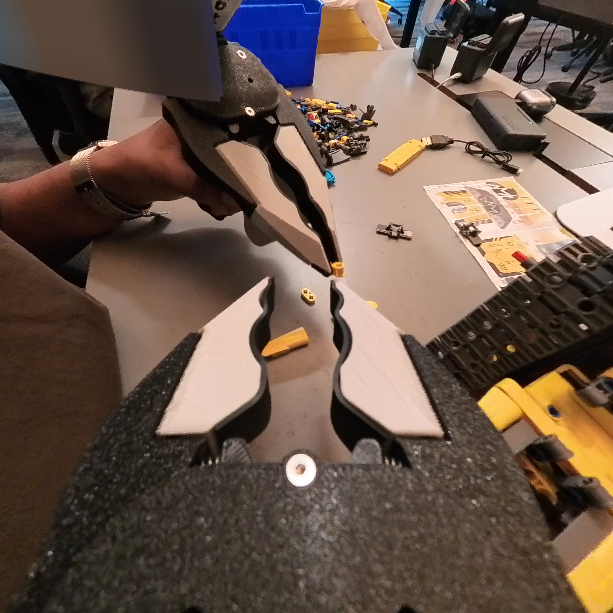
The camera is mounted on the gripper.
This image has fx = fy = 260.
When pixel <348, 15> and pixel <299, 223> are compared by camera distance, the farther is pixel <348, 15>.
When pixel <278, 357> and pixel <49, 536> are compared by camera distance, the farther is pixel <278, 357>.
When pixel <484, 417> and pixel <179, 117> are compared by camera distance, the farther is pixel <179, 117>.
